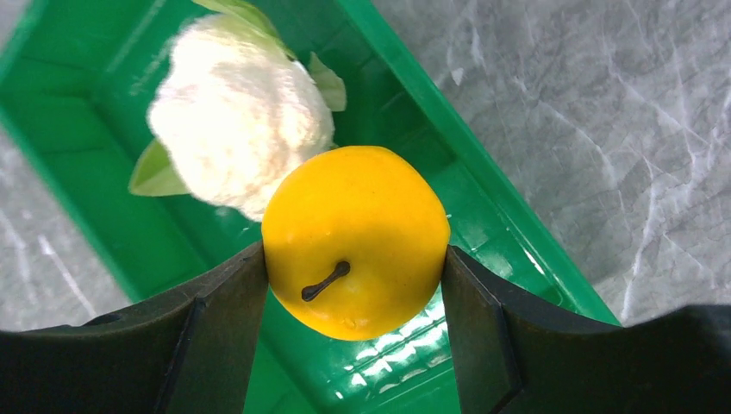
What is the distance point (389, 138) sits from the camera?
0.803 ft

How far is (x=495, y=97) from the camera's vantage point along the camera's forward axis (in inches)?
8.73

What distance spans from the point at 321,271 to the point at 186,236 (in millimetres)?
221

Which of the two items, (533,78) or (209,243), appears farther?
(209,243)

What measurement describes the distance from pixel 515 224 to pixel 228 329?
13.0 centimetres

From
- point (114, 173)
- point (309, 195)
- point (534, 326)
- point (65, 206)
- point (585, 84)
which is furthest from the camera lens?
point (114, 173)

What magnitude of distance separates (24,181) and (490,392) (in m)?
0.458

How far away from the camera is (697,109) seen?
0.194 metres

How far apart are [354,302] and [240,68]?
0.126 meters

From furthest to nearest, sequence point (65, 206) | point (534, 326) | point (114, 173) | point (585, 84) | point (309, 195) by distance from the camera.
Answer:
point (114, 173), point (65, 206), point (585, 84), point (309, 195), point (534, 326)

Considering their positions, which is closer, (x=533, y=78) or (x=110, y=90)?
(x=533, y=78)

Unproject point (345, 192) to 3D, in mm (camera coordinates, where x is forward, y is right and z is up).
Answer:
(127, -9, 4)

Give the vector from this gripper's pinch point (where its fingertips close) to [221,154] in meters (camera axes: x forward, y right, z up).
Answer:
(0.036, -0.069, 0.044)

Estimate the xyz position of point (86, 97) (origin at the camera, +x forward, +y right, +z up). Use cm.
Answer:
(30.3, -23.4, 8.8)

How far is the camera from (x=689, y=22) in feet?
0.618

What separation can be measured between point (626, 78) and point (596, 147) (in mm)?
39

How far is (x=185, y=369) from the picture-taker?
77 mm

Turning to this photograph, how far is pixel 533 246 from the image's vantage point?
17.3cm

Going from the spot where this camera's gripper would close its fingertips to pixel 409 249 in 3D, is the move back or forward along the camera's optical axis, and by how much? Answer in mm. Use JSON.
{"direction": "back", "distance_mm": 22}

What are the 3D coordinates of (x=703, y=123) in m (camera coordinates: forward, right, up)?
(0.195, 0.175, 0.043)

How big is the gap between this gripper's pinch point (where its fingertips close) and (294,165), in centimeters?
6.9

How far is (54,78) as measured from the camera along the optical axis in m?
0.274

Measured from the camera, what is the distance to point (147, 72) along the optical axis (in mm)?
288

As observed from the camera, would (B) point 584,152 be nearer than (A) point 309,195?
No

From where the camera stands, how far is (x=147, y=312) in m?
0.079

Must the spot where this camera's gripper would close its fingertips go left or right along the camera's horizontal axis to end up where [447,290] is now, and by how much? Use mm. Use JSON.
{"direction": "right", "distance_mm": 32}

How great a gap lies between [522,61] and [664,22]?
69mm
